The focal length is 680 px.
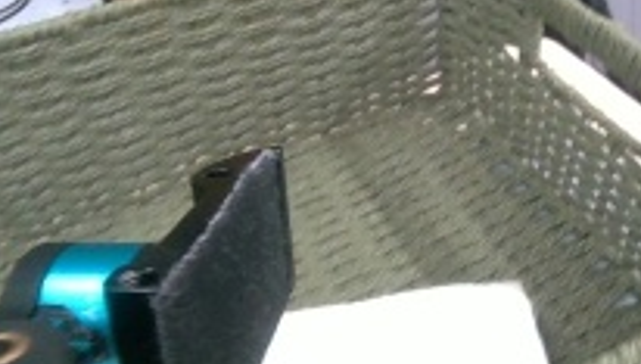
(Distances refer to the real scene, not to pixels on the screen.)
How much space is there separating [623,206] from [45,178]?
277mm

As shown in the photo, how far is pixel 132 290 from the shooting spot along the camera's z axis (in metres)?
0.070

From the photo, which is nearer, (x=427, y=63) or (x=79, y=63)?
(x=79, y=63)

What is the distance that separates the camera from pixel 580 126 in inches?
11.78

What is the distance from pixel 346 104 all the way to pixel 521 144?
0.106 m

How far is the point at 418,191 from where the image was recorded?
0.367 m

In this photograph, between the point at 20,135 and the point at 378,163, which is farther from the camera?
the point at 378,163

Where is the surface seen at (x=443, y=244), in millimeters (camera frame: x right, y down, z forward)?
(63, 31, 338)

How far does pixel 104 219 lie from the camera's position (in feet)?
1.266

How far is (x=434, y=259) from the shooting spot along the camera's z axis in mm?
331

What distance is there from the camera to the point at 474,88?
384mm

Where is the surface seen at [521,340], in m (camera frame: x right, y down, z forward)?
(0.079, 0.063, 0.259)

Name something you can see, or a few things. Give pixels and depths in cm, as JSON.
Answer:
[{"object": "basket", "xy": [185, 88], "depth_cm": 35.8}]

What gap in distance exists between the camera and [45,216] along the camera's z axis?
14.71 inches

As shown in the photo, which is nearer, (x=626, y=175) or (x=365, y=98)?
(x=626, y=175)

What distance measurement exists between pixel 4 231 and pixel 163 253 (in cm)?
32.5

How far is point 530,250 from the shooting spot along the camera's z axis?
32.4 centimetres

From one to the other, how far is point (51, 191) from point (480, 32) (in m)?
0.232
